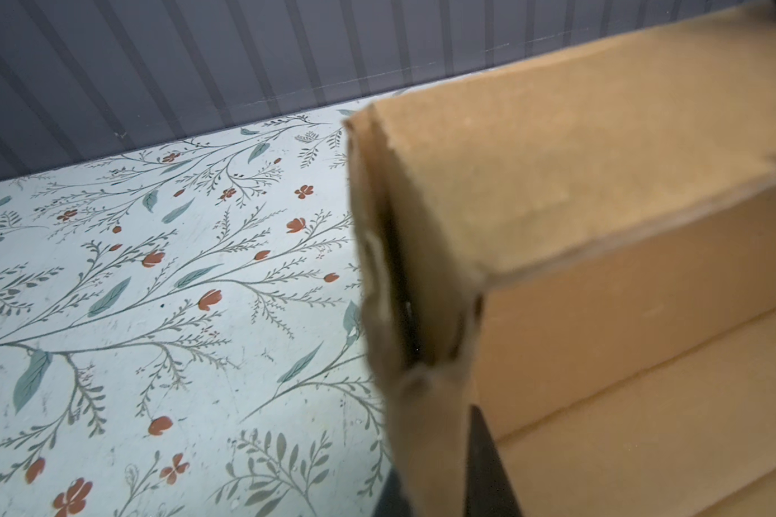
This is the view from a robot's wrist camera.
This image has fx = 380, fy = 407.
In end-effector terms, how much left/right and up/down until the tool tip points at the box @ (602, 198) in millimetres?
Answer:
Right by 20 millimeters and up by 68 millimeters.
